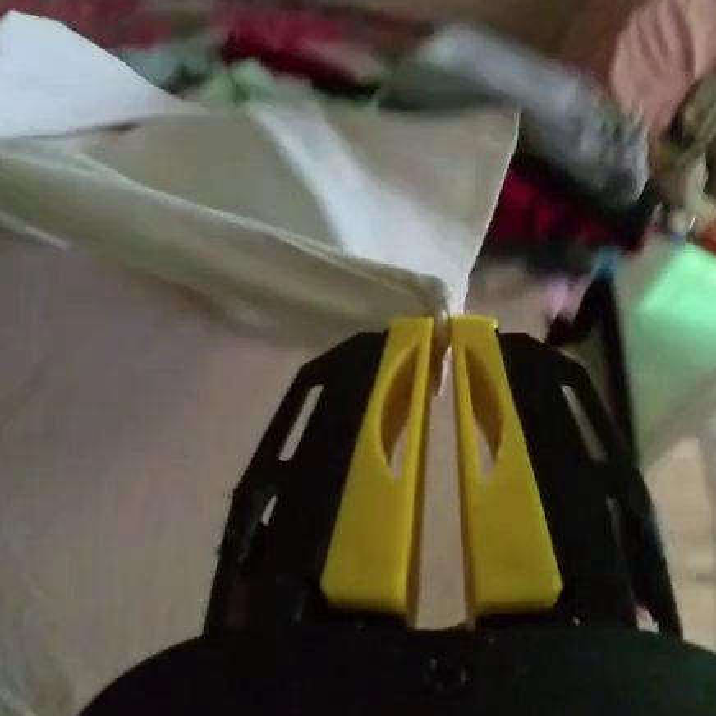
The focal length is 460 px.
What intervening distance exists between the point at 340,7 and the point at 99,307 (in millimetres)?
2329

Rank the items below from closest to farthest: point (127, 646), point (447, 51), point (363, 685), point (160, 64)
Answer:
point (363, 685) < point (127, 646) < point (447, 51) < point (160, 64)

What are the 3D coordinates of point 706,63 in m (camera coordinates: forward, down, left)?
(1.114, -1.044, -1.193)

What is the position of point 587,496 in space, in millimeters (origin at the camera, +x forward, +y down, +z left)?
(68, 23, -37)

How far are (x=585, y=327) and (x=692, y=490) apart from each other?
0.814ft

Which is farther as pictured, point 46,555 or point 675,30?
point 675,30

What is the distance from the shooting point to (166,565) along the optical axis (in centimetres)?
31.4

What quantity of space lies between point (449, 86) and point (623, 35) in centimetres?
136.8

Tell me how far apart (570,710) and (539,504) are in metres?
0.034

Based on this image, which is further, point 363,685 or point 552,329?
point 552,329

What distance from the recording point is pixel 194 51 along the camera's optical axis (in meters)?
1.033

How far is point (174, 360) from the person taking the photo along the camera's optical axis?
1.386ft

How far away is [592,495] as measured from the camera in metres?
0.068

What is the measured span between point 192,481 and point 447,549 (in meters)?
0.206

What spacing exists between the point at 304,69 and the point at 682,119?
4.409 ft

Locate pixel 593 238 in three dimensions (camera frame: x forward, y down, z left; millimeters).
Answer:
(453, -130, -256)

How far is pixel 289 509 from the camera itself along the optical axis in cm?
7.5

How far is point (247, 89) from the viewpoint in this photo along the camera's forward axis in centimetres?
63.4

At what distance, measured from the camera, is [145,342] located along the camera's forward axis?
1.413ft

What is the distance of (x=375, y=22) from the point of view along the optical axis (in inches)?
73.86

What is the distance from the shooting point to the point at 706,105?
1173 millimetres

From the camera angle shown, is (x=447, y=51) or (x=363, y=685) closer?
(x=363, y=685)

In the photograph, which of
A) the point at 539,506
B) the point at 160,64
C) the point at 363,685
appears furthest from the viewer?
the point at 160,64
